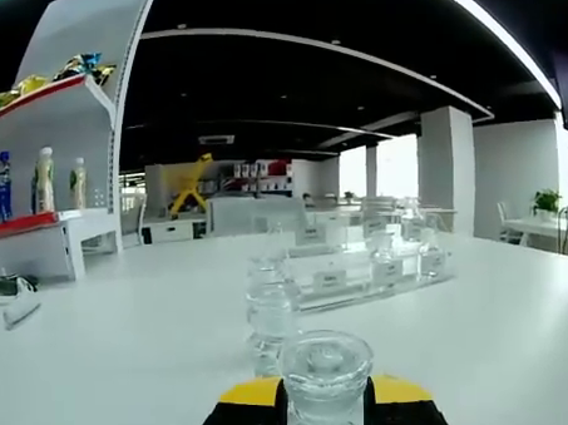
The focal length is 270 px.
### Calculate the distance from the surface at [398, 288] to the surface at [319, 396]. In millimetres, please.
That's roughly 355 mm.

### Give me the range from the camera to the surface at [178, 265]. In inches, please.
About 25.0 in.

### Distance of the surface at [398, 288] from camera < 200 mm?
Nope.

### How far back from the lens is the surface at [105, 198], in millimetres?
It's about 796 mm away.

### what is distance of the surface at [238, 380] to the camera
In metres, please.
Estimated at 0.196 m.

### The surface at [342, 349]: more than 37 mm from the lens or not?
Yep.

